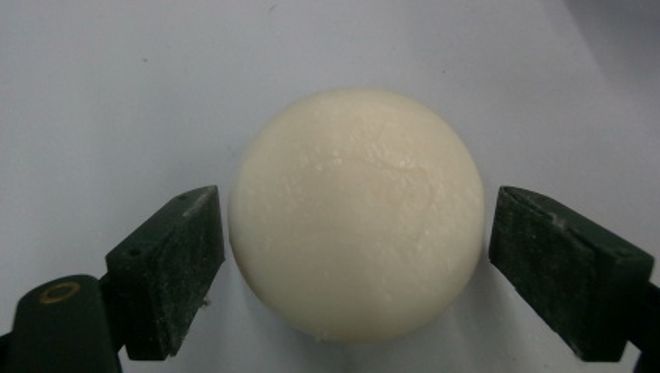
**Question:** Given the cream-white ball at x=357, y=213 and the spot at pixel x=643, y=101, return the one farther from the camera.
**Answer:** the spot at pixel x=643, y=101

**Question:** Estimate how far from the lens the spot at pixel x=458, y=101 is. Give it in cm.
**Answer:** about 11.9 cm

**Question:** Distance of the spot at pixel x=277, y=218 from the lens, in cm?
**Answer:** about 8.0 cm

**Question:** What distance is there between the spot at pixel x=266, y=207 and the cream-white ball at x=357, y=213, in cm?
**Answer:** about 2.1 cm

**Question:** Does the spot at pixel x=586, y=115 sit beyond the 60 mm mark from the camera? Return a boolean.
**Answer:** true

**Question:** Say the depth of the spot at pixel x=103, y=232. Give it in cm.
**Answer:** about 11.6 cm

